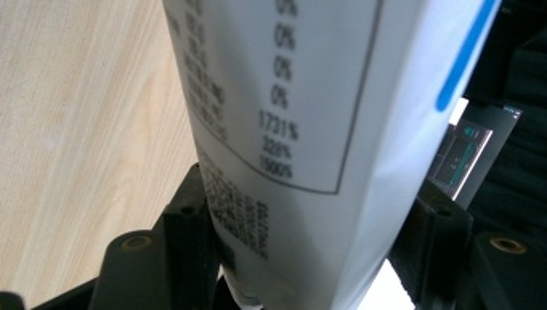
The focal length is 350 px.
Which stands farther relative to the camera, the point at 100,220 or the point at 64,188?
the point at 100,220

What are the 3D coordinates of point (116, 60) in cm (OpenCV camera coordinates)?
(-8.8, -5.3, 19.5)

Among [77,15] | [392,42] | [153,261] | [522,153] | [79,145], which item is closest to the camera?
[392,42]

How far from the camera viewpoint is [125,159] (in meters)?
0.238

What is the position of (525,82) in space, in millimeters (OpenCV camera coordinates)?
(1200, -344, 1671)

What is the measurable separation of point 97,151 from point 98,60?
57mm

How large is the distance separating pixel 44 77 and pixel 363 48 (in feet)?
0.559

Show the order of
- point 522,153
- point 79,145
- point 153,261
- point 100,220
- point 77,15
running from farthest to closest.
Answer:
point 522,153 > point 100,220 > point 79,145 > point 77,15 > point 153,261

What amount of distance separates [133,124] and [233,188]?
190mm

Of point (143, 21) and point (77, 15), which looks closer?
point (77, 15)

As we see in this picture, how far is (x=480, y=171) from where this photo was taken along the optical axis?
117.0 centimetres

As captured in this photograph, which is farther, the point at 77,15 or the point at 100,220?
the point at 100,220

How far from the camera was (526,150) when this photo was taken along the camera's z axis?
1.672m

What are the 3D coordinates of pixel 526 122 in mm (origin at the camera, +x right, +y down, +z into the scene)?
(1217, -154, 1681)

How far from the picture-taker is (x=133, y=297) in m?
0.055

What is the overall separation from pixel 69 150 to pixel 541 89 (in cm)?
202.2

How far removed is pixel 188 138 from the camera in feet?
0.989

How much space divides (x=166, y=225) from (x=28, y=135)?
0.133 metres

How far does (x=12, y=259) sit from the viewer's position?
7.32 inches

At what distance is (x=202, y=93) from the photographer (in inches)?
2.14

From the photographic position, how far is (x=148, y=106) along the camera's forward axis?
0.778 feet

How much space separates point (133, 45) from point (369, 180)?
19.1 cm

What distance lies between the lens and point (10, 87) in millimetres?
149
